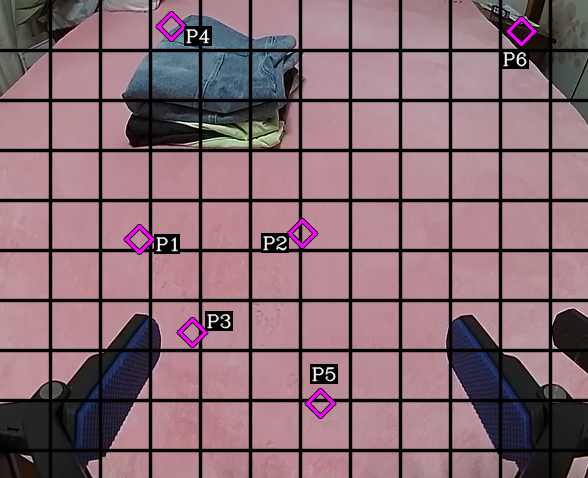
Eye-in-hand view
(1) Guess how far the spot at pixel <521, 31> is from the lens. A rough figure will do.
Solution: Its depth is about 1296 millimetres.
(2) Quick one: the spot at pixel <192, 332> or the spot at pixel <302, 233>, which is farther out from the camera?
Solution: The spot at pixel <302, 233>, I'd say.
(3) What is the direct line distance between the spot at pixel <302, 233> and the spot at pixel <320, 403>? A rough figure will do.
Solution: 201 millimetres or so.
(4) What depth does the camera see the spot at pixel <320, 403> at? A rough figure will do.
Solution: It's roughly 294 millimetres from the lens.
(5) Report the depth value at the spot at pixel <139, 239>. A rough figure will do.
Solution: The depth is 408 millimetres.
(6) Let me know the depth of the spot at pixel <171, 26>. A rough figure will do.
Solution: 919 millimetres from the camera.
